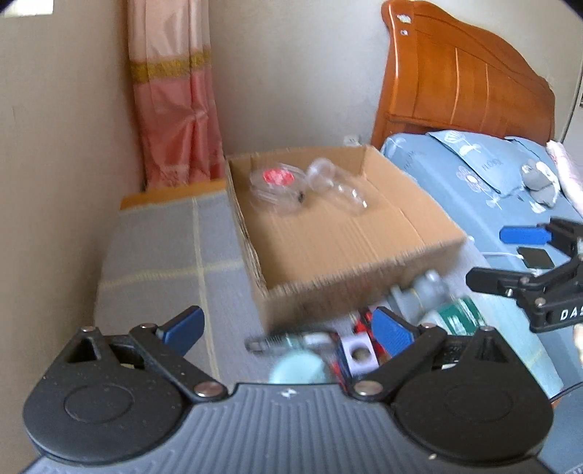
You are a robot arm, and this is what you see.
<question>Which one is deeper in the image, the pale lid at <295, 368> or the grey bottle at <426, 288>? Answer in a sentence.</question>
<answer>Of the grey bottle at <426, 288> and the pale lid at <295, 368>, the one with the larger depth is the grey bottle.</answer>
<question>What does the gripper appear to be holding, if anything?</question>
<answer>Nothing that can be seen</answer>
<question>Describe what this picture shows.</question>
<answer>A black gripper with blue parts faces a grey surface with an open cardboard box and a cluster of small items, with a bed and a pink curtain behind.</answer>
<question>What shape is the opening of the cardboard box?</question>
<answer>Rectangular</answer>
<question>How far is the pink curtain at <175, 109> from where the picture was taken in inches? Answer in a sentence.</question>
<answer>From where the picture was taken, the pink curtain at <175, 109> is about 23.7 inches away.</answer>
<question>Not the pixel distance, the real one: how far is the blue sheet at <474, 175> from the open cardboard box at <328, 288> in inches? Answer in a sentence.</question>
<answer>From the blue sheet at <474, 175> to the open cardboard box at <328, 288> it is 35.9 inches.</answer>
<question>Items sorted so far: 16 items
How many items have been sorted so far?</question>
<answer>So far, 16 items have been sorted.</answer>
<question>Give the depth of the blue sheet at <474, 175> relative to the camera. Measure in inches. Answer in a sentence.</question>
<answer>The blue sheet at <474, 175> is at a depth of 31.6 inches.</answer>
